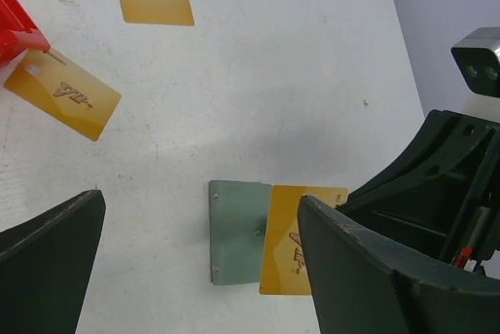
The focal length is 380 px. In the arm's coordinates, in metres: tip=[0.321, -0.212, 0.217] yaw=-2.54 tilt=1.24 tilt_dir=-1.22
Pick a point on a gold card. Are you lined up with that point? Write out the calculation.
Gold card: at (46, 80)
Where the gripper would land if it went straight down: (63, 233)
Error right in the picture ≈ -0.029 m
Error up in the picture ≈ 0.125 m
Picture right, in the arm's axes = (cos(yaw), sin(yaw)) = (cos(-2.54), sin(-2.54)) = (-0.824, -0.566)
Picture up, in the arm's axes = (-sin(yaw), cos(yaw)) = (0.566, -0.824)
Move = error right · picture right + error up · picture up = -0.029 · (-0.824, -0.566) + 0.125 · (0.566, -0.824) = (0.095, -0.087) m
Target = tip + move = (0.321, -0.212) + (0.095, -0.087) = (0.416, -0.299) m
Distance to move = √(0.095² + (-0.087)²) = 0.129 m
Lined up (within 0.02 m)? 0.129 ≥ 0.02, so no
